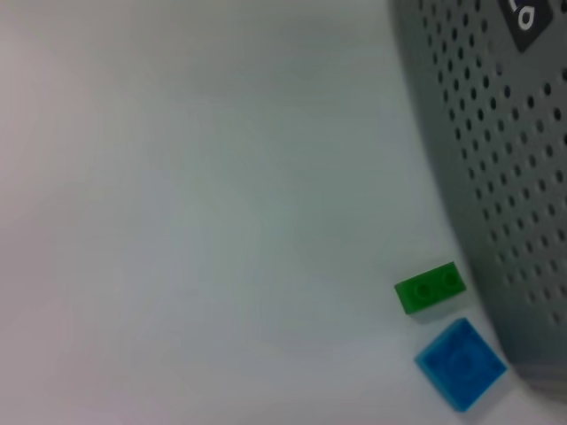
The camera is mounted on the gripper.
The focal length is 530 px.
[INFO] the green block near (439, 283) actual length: 3.2 centimetres
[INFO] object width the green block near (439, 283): 1.6 centimetres
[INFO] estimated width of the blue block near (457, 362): 3.4 centimetres
